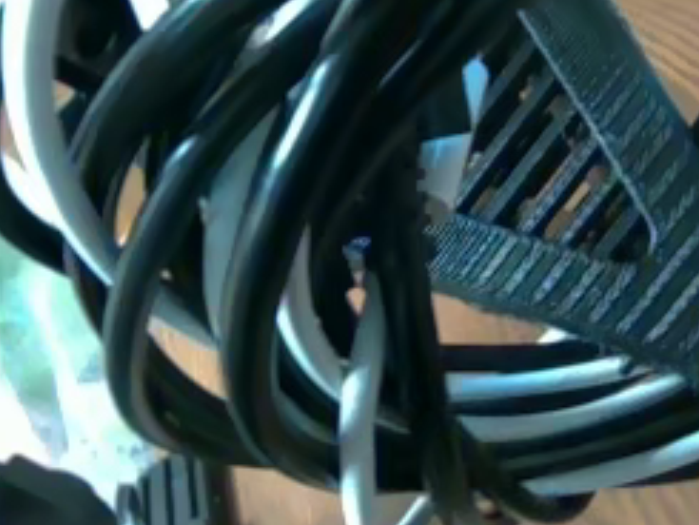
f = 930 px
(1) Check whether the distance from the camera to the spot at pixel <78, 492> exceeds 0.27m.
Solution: yes
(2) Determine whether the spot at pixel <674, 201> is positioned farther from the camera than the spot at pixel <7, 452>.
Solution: no
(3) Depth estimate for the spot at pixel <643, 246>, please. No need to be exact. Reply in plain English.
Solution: The camera is 0.11m from the spot at pixel <643, 246>.
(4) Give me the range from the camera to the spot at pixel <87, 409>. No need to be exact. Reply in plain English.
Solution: It's roughly 1.05m from the lens.
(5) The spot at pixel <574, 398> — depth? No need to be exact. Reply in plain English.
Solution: It's roughly 0.11m from the lens.
